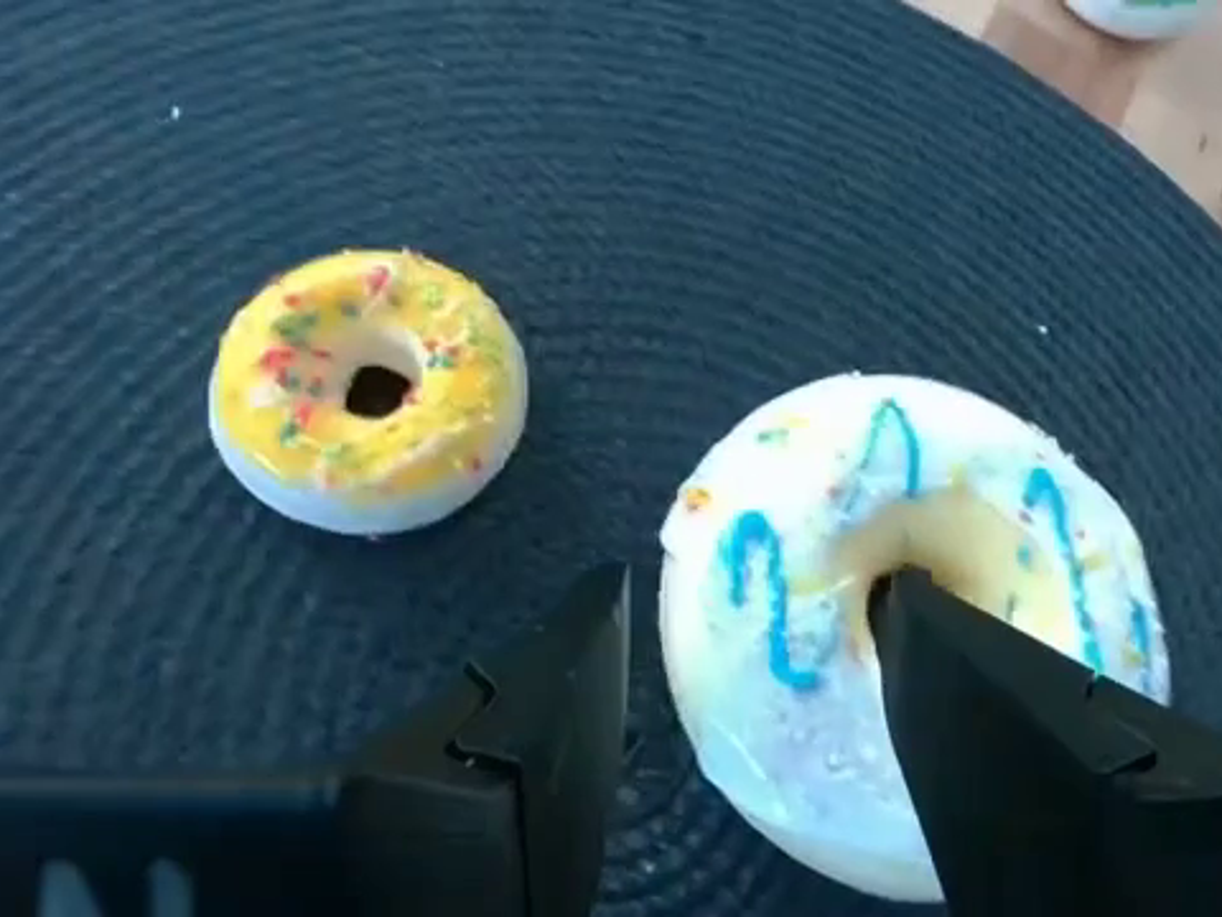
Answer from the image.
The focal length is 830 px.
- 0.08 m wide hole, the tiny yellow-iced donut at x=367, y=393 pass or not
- yes
